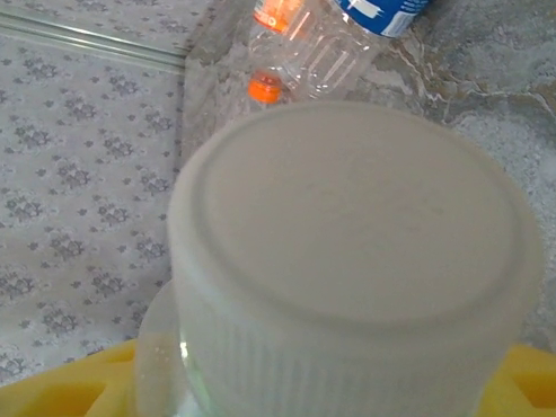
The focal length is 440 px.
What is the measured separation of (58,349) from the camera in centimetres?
70.2

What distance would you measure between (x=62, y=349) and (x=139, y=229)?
217mm

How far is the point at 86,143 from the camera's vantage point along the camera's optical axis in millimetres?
753

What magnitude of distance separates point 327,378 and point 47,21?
2.756ft

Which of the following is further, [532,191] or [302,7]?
[302,7]

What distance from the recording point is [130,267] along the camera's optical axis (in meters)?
0.764

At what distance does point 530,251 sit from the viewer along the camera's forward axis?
0.180ft

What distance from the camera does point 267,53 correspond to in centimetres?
35.8

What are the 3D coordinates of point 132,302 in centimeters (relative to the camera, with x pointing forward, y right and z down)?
(76.0, -24.3, 15.7)

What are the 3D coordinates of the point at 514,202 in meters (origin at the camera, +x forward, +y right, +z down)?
(0.061, 0.034, -0.001)

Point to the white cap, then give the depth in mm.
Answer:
[353, 244], 56 mm

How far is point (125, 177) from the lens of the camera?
2.551 feet

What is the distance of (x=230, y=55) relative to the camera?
0.581 meters

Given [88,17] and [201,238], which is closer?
[201,238]

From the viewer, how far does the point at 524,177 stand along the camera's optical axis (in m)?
0.204

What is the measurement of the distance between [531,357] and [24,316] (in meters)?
0.753

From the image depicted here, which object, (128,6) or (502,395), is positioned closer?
(502,395)

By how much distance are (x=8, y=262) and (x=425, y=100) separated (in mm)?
665
